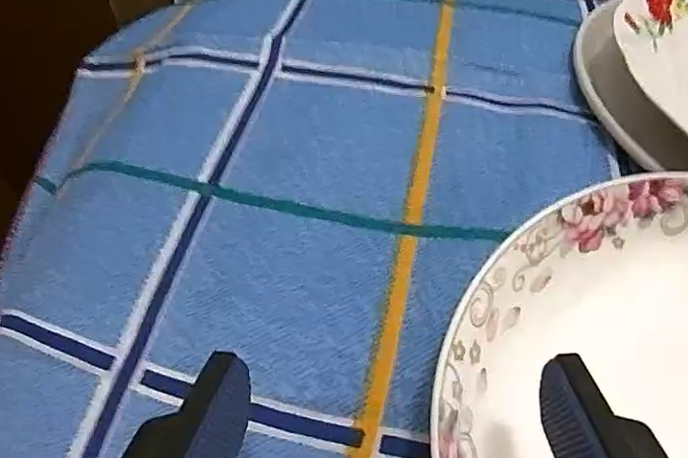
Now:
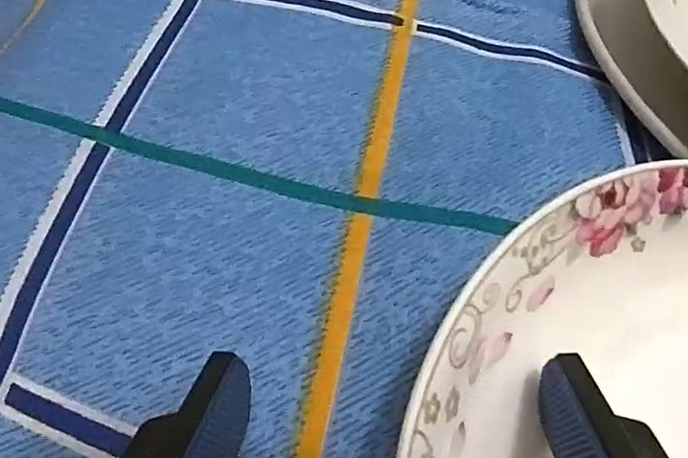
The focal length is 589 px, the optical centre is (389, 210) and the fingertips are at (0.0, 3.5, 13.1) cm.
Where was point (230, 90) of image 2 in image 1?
[302, 150]
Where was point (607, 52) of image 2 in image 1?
[600, 99]
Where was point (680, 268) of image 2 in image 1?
[658, 259]
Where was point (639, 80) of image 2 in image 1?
[627, 120]
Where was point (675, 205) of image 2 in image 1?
[645, 210]
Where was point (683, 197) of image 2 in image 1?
[652, 203]
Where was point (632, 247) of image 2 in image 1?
[614, 244]
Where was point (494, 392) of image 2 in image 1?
[511, 346]
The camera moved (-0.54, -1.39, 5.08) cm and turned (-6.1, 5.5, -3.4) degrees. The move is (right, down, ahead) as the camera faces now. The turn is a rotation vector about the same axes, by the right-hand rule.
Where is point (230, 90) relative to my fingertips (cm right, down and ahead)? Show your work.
Match in image 1: (302, 150)
Lens distortion: too large to triangulate
Depth by eye ≈ 17.2 cm
Right of the camera ≈ -4.8 cm
Down from the camera ≈ -3.6 cm
Offset = (right, down, depth) − fingertips = (-4.8, -3.6, 17.2) − (0.0, 3.5, 13.1) = (-4.8, -7.1, 4.1) cm
Between the fingers? no
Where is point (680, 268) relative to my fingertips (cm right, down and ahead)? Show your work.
Match in image 1: (658, 259)
Lens distortion: noticeable, but triangulation still works here
With the camera's turn undone = (658, 259) rotated by (6.1, -5.5, 3.4) degrees = (590, 209)
Shift in x = 590 − 680 = -90 px
Pixels from centre = 590 − 389 = 201 px
Depth = (focal length × move right − pixels from centre × move ahead) ÷ shift = (589 × (-0.54) − 201 × 5.08) ÷ (-90) = (-318.06 − 1021.08) ÷ (-90) = -1339.14 ÷ (-90) = 14.9 cm
Right of the camera ≈ 8.1 cm
Down from the camera ≈ 1.6 cm
Offset = (right, down, depth) − fingertips = (8.1, 1.6, 14.9) − (0.0, 3.5, 13.1) = (8.1, -1.9, 1.8) cm
Between the fingers? no
